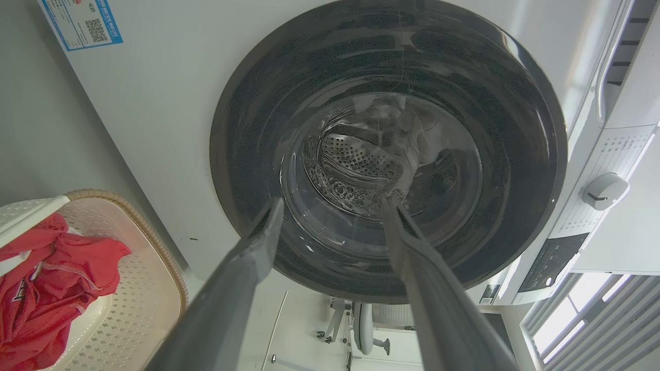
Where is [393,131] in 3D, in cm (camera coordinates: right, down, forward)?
(9.1, -9.6, 36.9)

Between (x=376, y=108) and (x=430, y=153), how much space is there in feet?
0.35

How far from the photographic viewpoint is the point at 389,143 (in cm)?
38.8

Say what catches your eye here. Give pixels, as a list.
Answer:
- basket (154, 242)

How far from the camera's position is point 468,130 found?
304 millimetres

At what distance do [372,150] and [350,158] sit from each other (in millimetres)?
40

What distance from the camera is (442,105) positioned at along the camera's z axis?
29.6cm

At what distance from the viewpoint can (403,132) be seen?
1.191ft

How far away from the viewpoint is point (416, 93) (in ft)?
0.96

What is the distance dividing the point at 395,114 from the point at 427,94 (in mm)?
58

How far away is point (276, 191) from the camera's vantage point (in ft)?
1.29

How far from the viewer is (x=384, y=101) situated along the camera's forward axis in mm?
330

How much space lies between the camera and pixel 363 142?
39.8 cm

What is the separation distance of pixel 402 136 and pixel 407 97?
0.07 m

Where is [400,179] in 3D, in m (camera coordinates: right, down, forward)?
(0.117, -0.028, 0.421)
